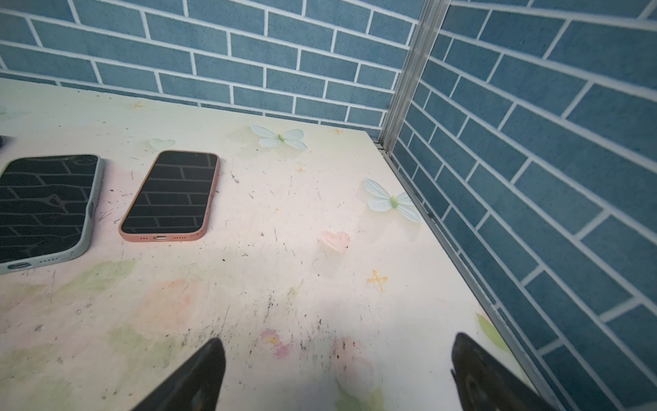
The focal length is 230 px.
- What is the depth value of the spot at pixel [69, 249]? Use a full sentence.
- The distance between the lens and the spot at pixel [69, 249] is 20 centimetres.
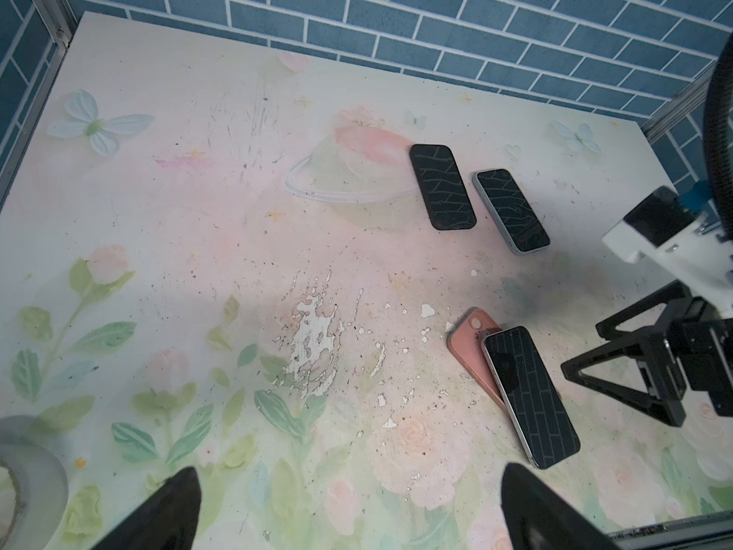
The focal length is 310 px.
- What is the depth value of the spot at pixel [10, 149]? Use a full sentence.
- The distance between the lens and the spot at pixel [10, 149] is 40 centimetres.
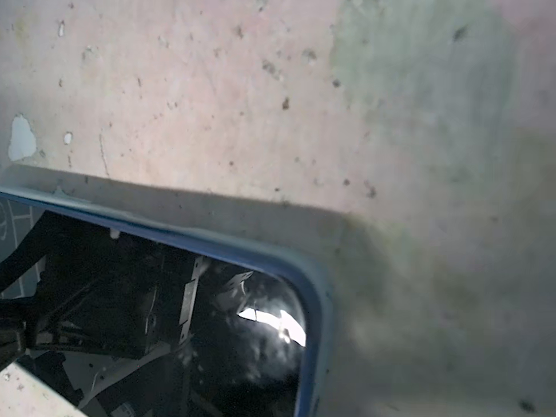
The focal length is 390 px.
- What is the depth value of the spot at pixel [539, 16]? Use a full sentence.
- The distance between the lens and the spot at pixel [539, 16] is 9 centimetres.
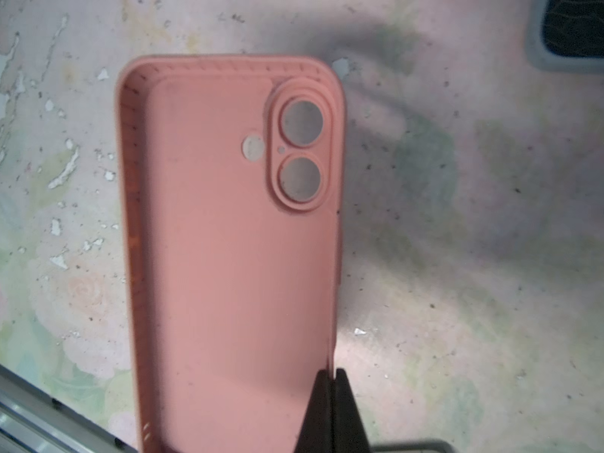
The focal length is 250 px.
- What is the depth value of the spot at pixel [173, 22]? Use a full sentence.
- The distance between the lens and the spot at pixel [173, 22] is 16 centimetres.
